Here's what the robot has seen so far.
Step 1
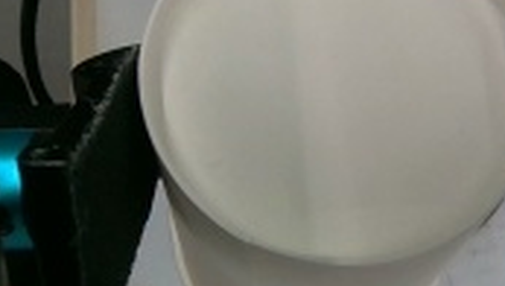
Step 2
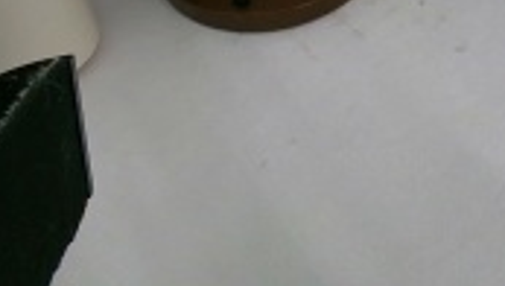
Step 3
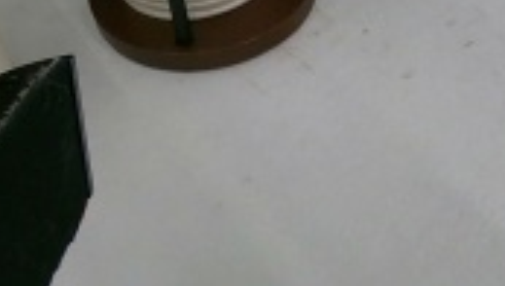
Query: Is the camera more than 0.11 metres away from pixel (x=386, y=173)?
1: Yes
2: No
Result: 1: Yes
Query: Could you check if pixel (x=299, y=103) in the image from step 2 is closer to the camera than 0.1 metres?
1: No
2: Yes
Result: 1: No
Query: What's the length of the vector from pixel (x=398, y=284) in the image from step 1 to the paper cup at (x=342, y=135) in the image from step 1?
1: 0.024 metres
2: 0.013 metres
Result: 1: 0.024 metres
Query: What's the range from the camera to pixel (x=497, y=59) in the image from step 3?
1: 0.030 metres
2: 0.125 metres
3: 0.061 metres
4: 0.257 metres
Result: 4: 0.257 metres
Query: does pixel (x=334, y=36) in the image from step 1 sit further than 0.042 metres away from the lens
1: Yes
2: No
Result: 1: Yes
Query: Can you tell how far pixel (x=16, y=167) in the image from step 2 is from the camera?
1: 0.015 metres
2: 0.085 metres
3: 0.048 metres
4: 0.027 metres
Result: 2: 0.085 metres
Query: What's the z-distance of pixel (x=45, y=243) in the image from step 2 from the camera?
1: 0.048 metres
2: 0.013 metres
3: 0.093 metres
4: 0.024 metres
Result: 3: 0.093 metres
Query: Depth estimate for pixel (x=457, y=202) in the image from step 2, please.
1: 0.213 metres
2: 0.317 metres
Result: 1: 0.213 metres
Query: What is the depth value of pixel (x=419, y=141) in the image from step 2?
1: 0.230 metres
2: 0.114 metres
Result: 1: 0.230 metres
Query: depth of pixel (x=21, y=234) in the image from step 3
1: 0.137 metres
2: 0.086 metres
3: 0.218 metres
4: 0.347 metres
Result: 2: 0.086 metres
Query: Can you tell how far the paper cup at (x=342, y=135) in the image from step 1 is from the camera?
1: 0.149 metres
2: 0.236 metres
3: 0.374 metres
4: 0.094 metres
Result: 4: 0.094 metres
